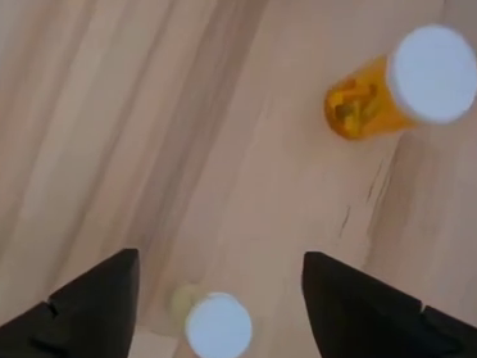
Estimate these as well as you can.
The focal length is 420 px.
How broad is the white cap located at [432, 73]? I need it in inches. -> 1.7 inches.
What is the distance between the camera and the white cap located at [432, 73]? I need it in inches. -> 7.5 inches.
